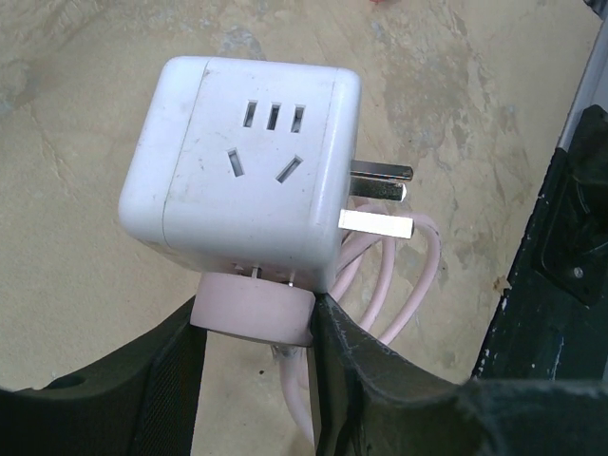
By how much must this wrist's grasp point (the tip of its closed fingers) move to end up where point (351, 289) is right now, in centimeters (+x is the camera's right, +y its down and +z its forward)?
(4.7, 1.7, 13.5)

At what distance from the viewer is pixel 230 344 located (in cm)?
24.3

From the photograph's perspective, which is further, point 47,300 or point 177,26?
point 177,26

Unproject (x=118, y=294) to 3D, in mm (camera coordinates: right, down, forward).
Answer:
(-105, 38, 224)

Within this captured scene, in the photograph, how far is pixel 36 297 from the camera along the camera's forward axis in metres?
0.208

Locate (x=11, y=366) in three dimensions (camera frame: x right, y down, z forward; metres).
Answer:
(-0.148, 0.070, 0.197)

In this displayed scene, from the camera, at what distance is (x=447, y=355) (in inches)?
11.94

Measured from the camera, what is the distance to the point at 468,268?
32.8 centimetres

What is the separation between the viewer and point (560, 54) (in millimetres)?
439

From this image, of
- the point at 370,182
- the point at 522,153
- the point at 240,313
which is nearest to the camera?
the point at 240,313

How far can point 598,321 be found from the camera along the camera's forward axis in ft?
1.191

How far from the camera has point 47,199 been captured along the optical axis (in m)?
0.220

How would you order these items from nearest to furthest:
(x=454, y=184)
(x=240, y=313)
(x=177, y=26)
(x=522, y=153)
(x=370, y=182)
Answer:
(x=240, y=313) < (x=370, y=182) < (x=177, y=26) < (x=454, y=184) < (x=522, y=153)

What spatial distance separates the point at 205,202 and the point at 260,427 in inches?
7.40

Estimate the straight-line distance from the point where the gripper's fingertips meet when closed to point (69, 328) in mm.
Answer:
131

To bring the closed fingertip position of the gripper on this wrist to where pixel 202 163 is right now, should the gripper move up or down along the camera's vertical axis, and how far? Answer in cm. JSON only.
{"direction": "up", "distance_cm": 4.2}

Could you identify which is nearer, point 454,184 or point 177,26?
point 177,26

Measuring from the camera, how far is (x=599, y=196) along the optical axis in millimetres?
361

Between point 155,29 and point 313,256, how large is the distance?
241 mm

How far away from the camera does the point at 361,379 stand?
7.9 centimetres

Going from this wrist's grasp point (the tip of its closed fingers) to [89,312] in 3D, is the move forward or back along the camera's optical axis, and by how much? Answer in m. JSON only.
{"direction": "forward", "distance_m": 0.069}

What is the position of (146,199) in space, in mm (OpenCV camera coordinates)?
(-39, -7, 100)

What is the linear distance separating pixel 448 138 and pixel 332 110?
0.274 m

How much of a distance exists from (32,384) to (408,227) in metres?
0.204

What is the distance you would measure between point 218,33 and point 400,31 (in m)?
0.162

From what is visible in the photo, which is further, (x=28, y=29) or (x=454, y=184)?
(x=454, y=184)

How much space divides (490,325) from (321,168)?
0.281 meters
